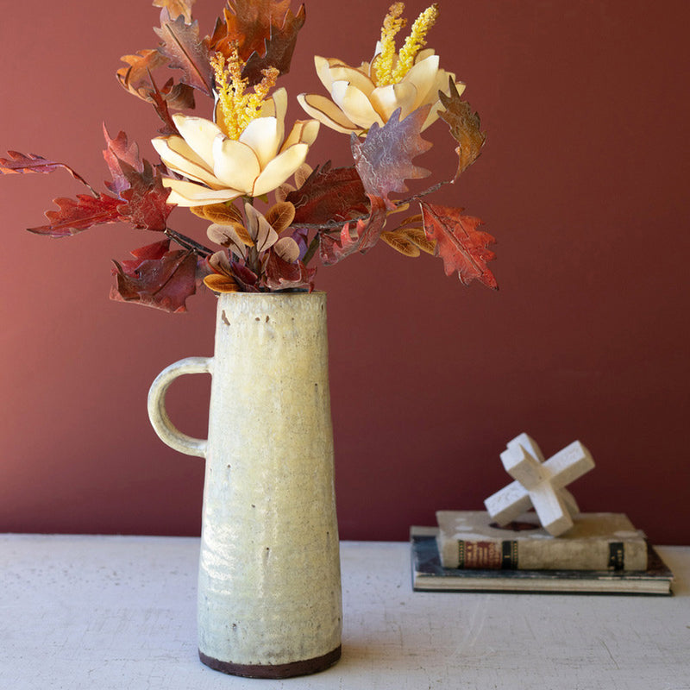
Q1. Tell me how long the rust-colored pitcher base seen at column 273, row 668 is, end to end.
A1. 0.4 feet

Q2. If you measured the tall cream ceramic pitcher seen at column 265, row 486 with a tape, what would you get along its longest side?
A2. 1.1 feet

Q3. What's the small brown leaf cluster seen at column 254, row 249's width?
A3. 0.3 feet

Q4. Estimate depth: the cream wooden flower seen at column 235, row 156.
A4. 3.7 feet

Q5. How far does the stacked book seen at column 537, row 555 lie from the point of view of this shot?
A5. 4.8 feet

